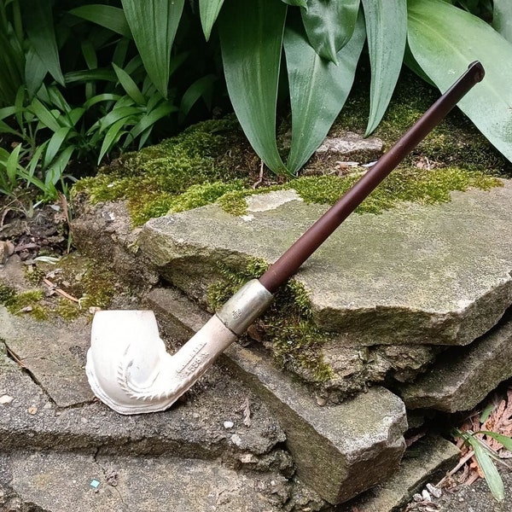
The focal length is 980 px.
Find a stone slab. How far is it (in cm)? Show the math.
Pixel: (312, 427)
Endpoints: (148, 294), (392, 471)
Span in the image = sqrt((392 - 148)^2 + (471 - 294)^2) = 301 px
Real span: about 11.7 cm
Distance from the camera = focal length * real span / span in the image = 980 * 11.7 / 301 = 38.1 cm
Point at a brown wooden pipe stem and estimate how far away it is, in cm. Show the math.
Pixel: (367, 183)
Endpoints: (264, 287), (481, 65)
Span in the image = sqrt((481 - 264)^2 + (287 - 65)^2) = 310 px
Real span: about 12.0 cm
Distance from the camera = focal length * real span / span in the image = 980 * 12.0 / 310 = 37.9 cm
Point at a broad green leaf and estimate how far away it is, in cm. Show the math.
Pixel: (317, 90)
Endpoints: (294, 172), (361, 15)
Span in the image = sqrt((361 - 294)^2 + (172 - 15)^2) = 171 px
Real span: about 8.2 cm
Distance from the camera = focal length * real span / span in the image = 980 * 8.2 / 171 = 47.0 cm
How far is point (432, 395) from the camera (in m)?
0.399
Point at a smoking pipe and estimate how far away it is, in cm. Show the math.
Pixel: (136, 334)
Endpoints: (102, 399), (481, 78)
Span in the image = sqrt((481 - 102)^2 + (399 - 78)^2) = 497 px
Real span: about 19.2 cm
Distance from the camera = focal length * real span / span in the image = 980 * 19.2 / 497 = 37.9 cm
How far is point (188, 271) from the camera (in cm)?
41.4
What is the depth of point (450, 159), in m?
0.492
